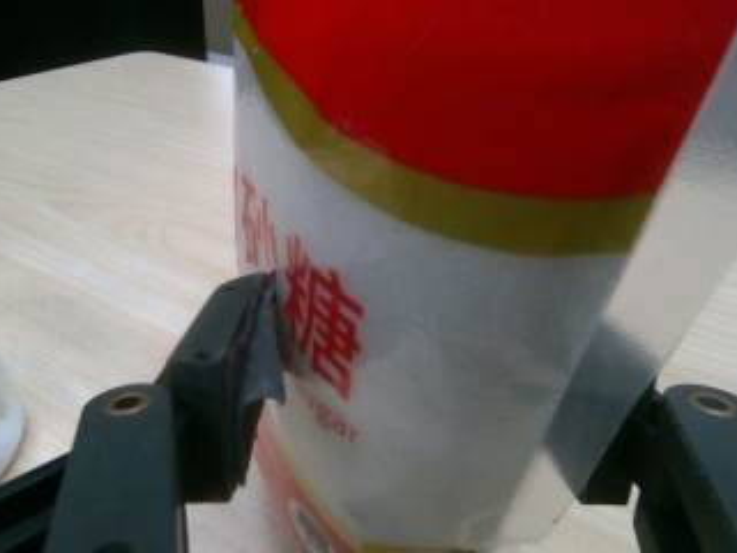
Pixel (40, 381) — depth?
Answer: 20.0 cm, roughly.
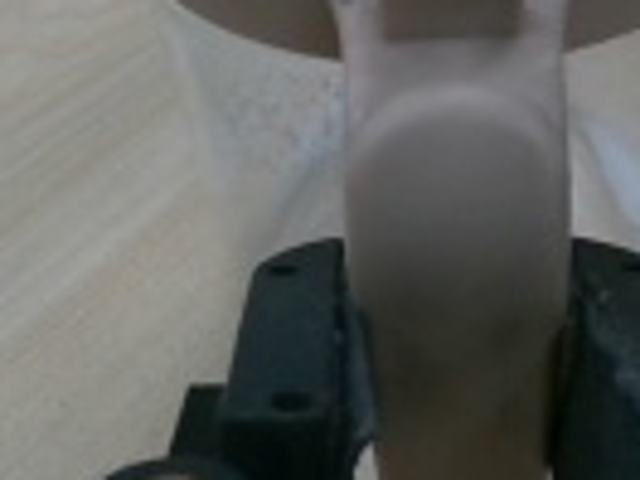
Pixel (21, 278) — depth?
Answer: 19.2 cm, roughly.
